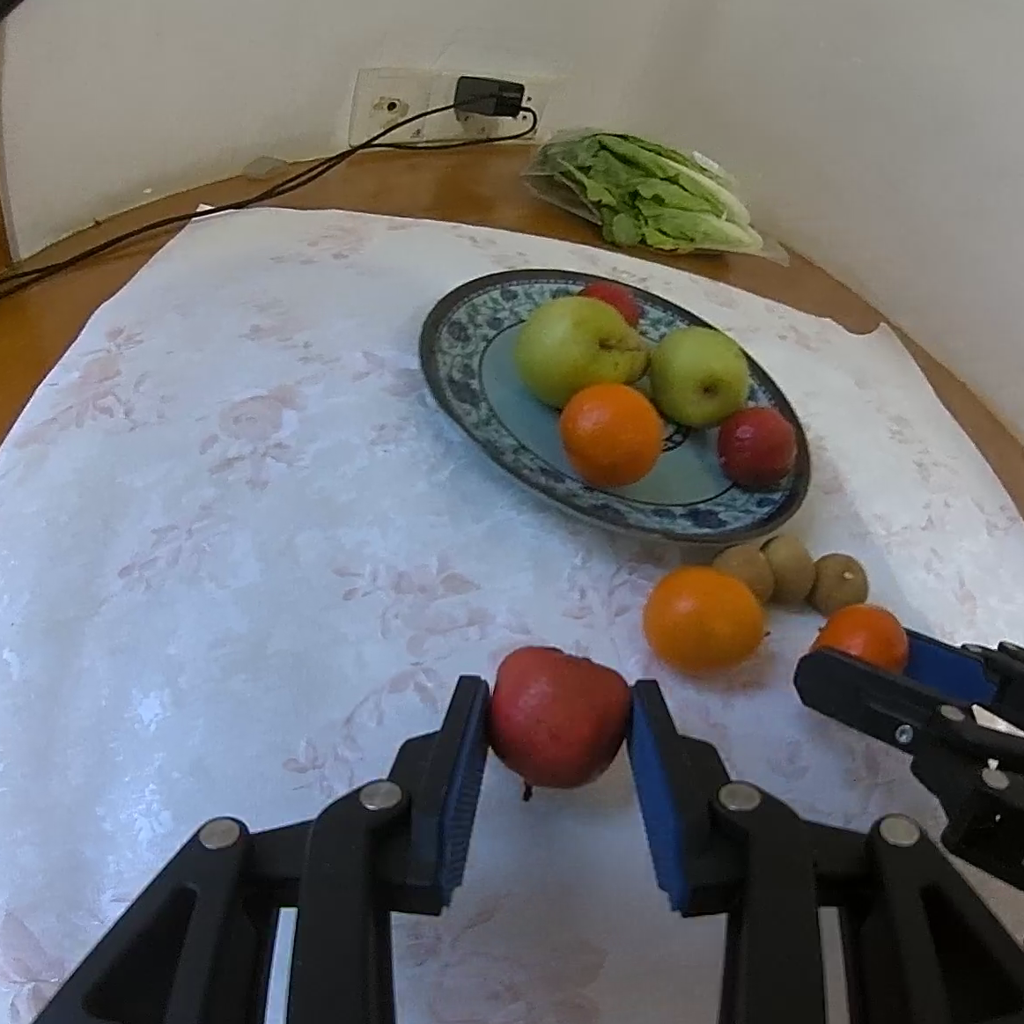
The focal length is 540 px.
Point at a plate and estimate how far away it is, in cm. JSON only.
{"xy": [685, 499], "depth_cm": 20.0}
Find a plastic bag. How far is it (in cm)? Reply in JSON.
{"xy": [660, 197], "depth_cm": 35.6}
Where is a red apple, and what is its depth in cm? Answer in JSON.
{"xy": [557, 725], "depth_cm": 10.3}
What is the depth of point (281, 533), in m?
0.150
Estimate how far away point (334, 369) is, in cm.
19.7
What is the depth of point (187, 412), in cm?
16.4
